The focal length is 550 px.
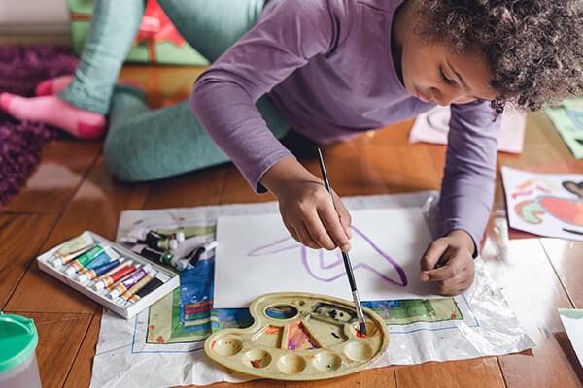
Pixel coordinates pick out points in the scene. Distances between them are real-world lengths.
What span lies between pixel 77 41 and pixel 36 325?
2.80 feet

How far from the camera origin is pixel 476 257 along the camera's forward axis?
768mm

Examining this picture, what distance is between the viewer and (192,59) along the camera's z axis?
1341mm

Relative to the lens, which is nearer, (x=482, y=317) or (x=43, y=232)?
(x=482, y=317)

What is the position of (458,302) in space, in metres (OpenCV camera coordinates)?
(0.21, 0.14, 0.70)

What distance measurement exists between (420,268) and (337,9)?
0.35 m

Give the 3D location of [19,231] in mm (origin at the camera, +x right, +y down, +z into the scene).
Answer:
(-410, 57, 838)

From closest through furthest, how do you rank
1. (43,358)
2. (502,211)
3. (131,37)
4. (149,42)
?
(43,358)
(502,211)
(131,37)
(149,42)

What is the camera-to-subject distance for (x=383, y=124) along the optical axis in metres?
0.94

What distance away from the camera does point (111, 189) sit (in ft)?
3.08

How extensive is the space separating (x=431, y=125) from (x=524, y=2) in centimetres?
62

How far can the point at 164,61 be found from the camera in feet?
4.43

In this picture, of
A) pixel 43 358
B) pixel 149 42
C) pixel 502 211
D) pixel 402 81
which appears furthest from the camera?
pixel 149 42

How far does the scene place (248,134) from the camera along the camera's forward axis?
0.67m

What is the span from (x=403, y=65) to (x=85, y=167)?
612 mm

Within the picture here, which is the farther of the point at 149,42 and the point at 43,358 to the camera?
the point at 149,42

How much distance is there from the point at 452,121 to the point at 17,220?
0.69m

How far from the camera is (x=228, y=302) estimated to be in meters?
0.69

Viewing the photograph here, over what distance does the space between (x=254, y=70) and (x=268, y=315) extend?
0.31 m

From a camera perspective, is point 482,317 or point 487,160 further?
point 487,160

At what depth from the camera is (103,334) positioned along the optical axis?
0.65 metres

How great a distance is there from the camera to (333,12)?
2.28ft

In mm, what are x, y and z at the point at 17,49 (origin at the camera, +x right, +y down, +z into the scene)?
(-667, -352, 1352)
